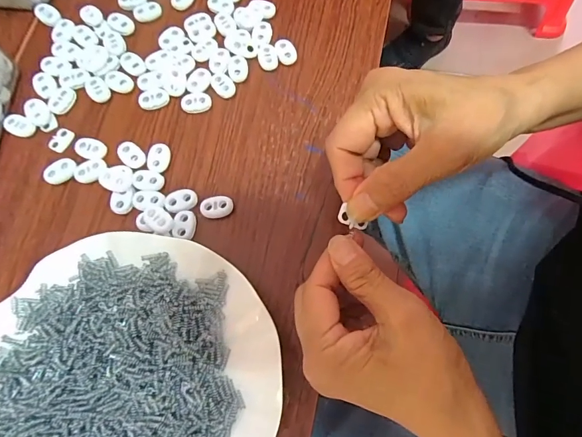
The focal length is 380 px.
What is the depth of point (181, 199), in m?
0.274
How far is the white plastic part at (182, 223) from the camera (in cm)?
27.0
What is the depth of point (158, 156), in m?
0.282
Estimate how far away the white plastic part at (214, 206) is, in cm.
27.7
